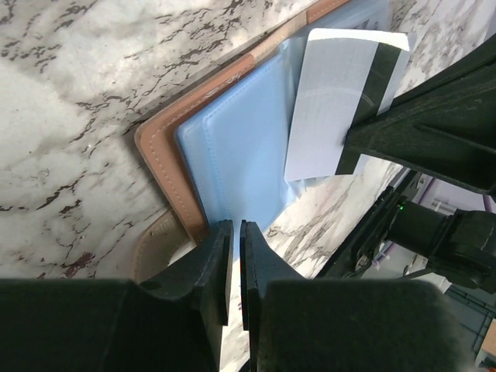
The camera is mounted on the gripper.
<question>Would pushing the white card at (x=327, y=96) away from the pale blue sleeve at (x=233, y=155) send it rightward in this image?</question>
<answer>yes</answer>
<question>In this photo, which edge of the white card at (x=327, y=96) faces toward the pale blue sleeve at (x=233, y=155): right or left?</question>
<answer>left</answer>
